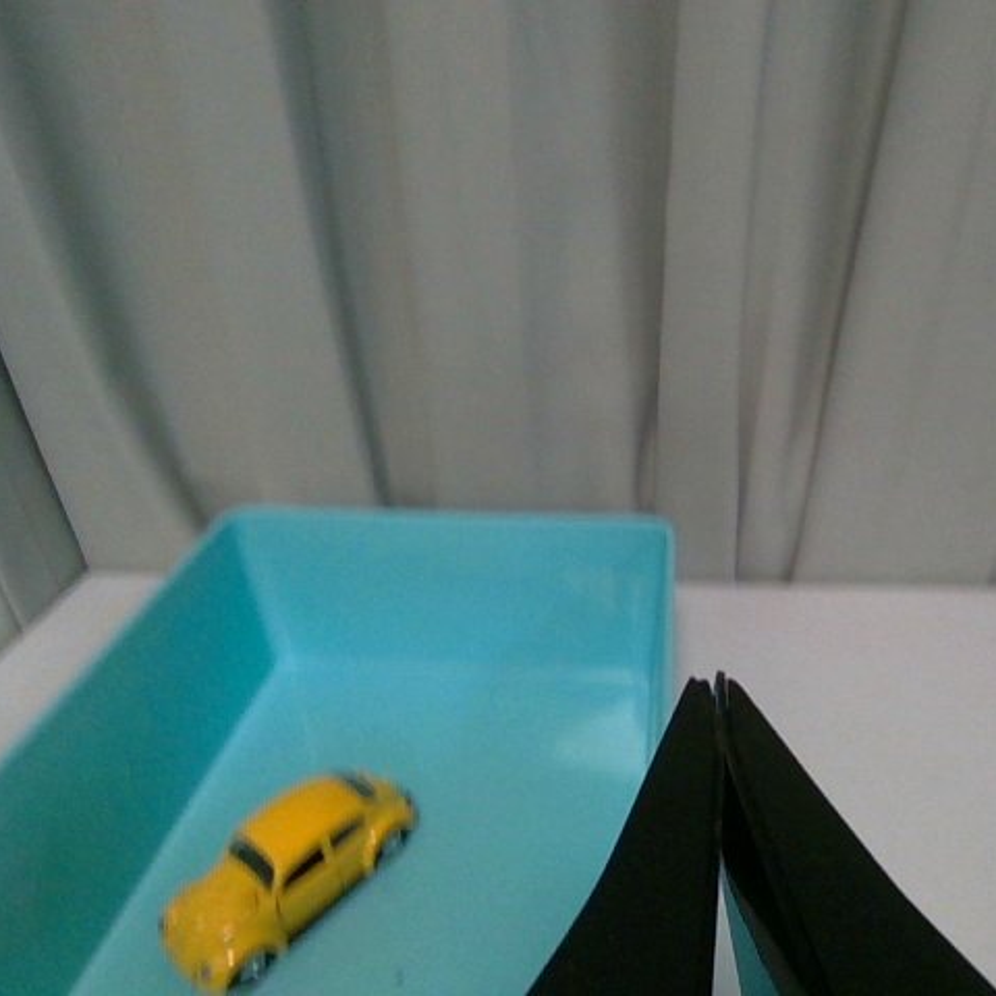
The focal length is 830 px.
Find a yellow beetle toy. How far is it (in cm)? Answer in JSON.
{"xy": [287, 874], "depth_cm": 32.0}
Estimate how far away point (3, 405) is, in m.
0.482
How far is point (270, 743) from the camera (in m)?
0.430
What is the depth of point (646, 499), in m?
0.515
